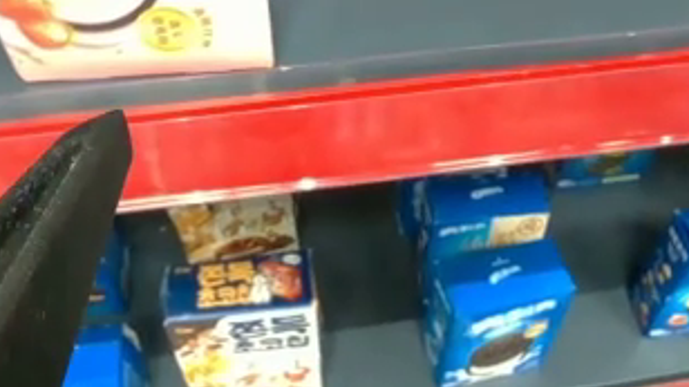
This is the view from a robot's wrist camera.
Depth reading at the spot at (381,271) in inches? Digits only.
27.6
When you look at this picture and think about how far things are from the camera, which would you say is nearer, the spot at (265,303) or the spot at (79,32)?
spot at (79,32)
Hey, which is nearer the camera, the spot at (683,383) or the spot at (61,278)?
spot at (61,278)
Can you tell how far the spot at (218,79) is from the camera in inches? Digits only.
10.9
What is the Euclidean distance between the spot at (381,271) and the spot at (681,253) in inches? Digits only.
10.4
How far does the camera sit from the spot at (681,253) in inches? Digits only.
23.7
